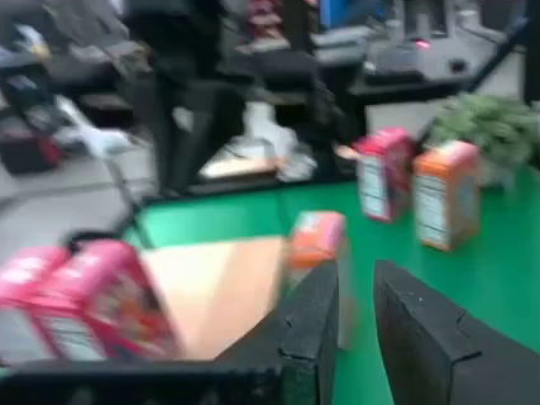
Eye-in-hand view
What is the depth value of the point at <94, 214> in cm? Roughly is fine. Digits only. 308
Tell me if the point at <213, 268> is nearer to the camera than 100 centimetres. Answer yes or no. yes
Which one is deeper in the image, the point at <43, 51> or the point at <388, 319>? point at <43, 51>
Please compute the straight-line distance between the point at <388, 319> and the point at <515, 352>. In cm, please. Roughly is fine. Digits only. 3
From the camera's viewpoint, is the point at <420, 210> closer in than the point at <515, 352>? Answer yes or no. no
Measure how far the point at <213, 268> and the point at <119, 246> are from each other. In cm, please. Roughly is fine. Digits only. 18
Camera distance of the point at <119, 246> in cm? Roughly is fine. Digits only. 36
